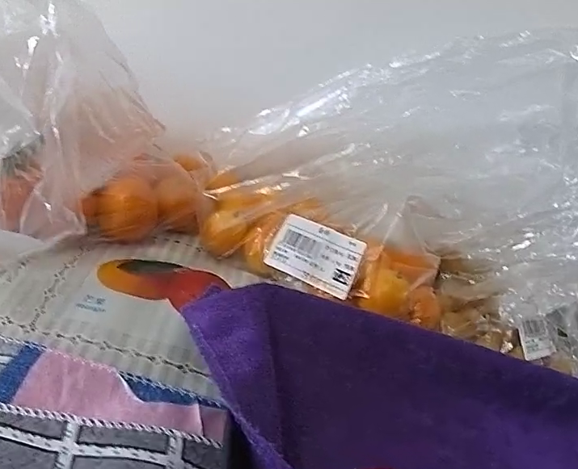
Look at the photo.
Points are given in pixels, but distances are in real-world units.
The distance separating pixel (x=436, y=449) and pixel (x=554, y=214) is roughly 19.7 cm.
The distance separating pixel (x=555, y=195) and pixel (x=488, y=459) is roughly 20.2 cm.
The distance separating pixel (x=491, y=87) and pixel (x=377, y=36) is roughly 9.9 cm.
